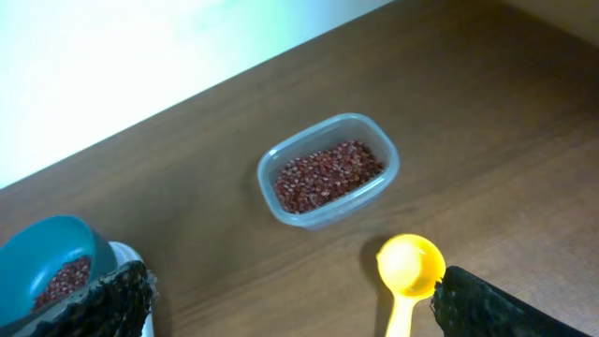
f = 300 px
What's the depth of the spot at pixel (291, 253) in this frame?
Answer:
About 38.8 cm.
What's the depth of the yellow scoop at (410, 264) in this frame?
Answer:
About 33.3 cm.
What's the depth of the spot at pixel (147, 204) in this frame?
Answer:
About 49.2 cm.
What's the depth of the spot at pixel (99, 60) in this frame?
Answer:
About 51.0 cm.
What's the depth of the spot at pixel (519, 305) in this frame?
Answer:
About 6.8 cm.
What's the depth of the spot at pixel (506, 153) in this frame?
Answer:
About 39.3 cm.
